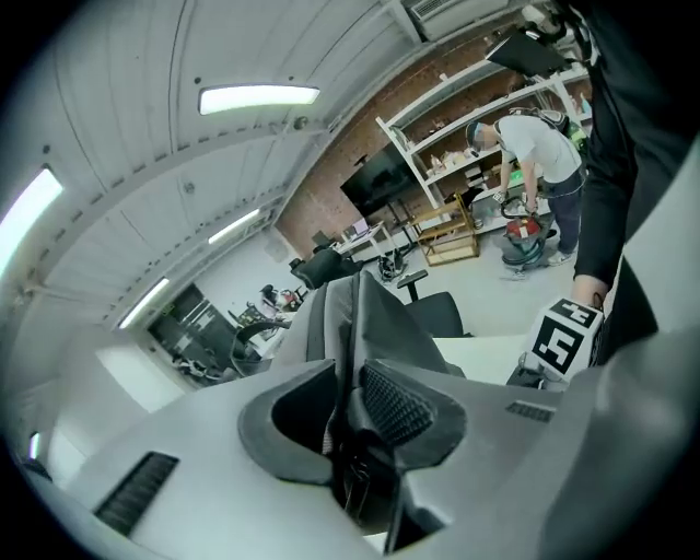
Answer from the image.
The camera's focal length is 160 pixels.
Tell me the distance between the camera and point (348, 268). No need to be exact. Write numbers in words.
Answer: Four feet
Depth comparison between point (498, 253) and point (321, 178): which is farther?
Answer: Point (321, 178)
Can you tell if point (301, 205) is more than 30 feet away from the camera?
Answer: No
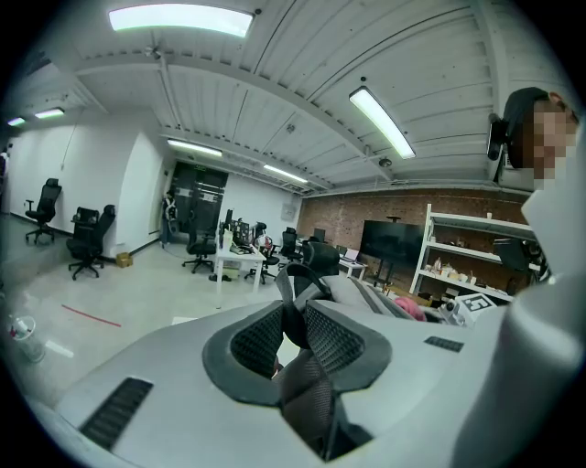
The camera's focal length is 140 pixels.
Tell me the distance between the camera and point (178, 172). No need to be exact. Write numbers in words.
Answer: Twelve feet
Depth comparison between point (275, 150) and point (263, 133): which is farther?
Answer: Point (275, 150)
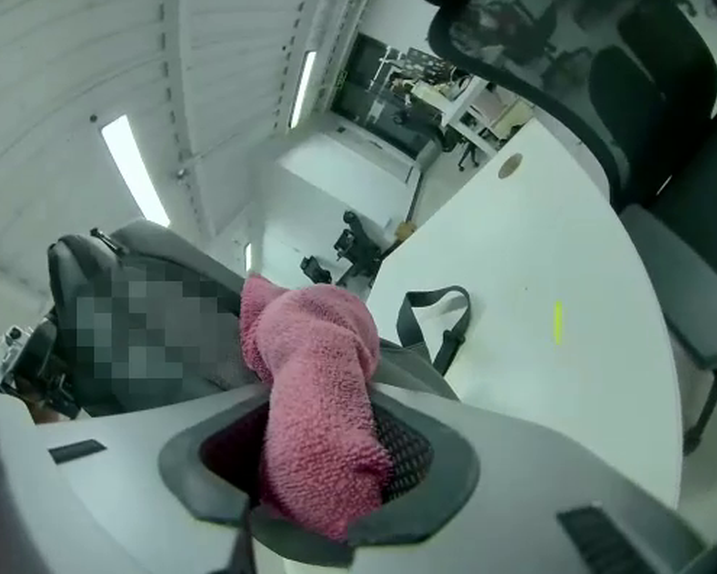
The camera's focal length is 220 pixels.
Tell me the distance between the camera and point (439, 138). No need to be exact. Write numbers in words.
Answer: Eight feet
Depth comparison between point (245, 141) and point (386, 325): which is farther?
Answer: Point (245, 141)
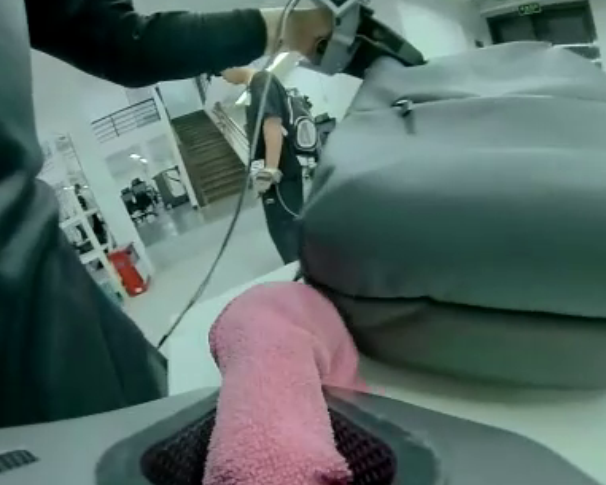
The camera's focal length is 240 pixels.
Tell me the distance between the camera and point (107, 202). No need to be exact. Write numbers in words.
Answer: Eight feet
